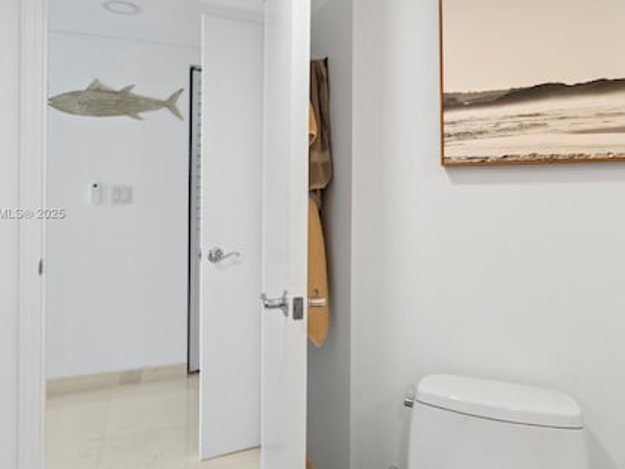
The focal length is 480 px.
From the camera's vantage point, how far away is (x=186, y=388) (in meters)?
3.08

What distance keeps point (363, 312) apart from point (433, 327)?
232 mm

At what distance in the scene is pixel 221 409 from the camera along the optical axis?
2.21 metres

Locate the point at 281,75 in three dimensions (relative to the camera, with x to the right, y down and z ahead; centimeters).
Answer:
(-9, -46, 137)

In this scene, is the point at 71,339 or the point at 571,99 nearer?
the point at 571,99

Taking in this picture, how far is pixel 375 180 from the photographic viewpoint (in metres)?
1.54

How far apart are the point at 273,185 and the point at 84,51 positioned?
205 cm

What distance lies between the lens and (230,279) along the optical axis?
7.20 ft

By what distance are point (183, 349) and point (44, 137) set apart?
1823 millimetres

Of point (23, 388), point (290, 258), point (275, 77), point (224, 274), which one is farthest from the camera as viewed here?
point (224, 274)

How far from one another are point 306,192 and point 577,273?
78 cm

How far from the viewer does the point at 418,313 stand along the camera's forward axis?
58.8 inches

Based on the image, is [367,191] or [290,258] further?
[367,191]

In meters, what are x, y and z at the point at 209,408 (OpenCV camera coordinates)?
(-0.45, 0.76, 2.19)

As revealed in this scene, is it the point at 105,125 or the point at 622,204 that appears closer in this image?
the point at 622,204

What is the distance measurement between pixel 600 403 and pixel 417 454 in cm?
52

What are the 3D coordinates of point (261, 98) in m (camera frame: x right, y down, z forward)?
(-0.23, -0.62, 2.18)

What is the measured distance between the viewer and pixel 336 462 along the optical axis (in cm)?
175

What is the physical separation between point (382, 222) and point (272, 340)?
52 centimetres

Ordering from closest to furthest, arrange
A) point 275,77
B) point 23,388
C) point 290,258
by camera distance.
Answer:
point 290,258
point 275,77
point 23,388

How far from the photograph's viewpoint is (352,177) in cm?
156

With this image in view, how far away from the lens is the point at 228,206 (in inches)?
85.7

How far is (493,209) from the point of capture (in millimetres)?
1379
